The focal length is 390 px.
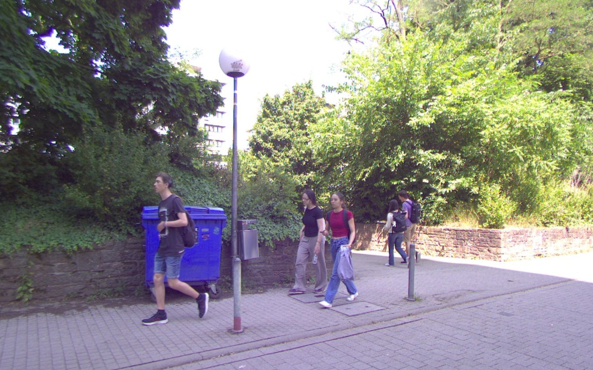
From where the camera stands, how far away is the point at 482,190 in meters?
11.1

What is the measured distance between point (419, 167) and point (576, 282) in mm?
5417

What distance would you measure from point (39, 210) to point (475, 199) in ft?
37.9

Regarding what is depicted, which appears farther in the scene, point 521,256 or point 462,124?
point 462,124

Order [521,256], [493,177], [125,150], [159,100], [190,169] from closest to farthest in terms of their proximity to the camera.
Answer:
[125,150], [159,100], [190,169], [521,256], [493,177]

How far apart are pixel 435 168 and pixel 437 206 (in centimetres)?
119

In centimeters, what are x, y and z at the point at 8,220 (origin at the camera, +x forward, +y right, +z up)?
(575, -444, -52)

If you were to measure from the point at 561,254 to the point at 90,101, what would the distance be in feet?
42.9

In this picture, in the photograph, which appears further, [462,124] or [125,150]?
[462,124]

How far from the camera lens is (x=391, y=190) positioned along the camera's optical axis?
13.3m

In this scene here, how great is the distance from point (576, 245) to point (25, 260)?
1518 cm

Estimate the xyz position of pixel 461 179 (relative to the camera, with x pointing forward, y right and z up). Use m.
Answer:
(11.77, 4.88, 0.14)

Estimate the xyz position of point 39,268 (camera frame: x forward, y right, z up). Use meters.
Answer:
(5.40, -3.73, -1.16)

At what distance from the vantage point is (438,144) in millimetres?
13742

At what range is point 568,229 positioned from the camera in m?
12.9

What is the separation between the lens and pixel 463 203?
12.2 metres

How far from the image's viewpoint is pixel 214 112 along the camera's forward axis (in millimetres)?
10376

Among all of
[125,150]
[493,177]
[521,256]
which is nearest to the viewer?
[125,150]

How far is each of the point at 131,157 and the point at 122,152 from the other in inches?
22.3

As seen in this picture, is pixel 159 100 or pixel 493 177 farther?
pixel 493 177

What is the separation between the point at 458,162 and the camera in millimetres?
12563

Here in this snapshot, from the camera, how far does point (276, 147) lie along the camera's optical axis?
19233 mm

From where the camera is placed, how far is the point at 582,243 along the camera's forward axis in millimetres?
13520
